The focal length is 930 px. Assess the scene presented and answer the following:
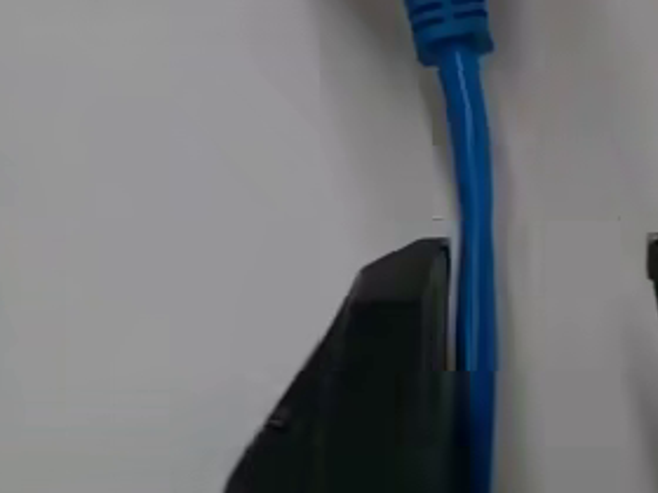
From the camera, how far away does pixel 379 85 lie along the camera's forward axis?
0.154 metres

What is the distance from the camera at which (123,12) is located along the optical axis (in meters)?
0.163

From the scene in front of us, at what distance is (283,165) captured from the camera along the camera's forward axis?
0.492ft

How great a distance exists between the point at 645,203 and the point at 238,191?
6.5cm

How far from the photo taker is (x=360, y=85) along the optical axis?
0.507ft

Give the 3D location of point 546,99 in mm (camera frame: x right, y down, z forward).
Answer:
(37, -25, 152)

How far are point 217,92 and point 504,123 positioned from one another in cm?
4.8

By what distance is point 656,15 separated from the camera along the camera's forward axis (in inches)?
6.23

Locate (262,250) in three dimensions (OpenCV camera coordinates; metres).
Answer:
(-0.010, 0.000, 0.145)

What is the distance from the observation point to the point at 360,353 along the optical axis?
0.075 metres

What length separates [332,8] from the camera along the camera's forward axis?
16.1 centimetres

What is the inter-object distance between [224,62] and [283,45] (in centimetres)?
1.0

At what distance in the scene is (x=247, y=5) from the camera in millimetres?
162
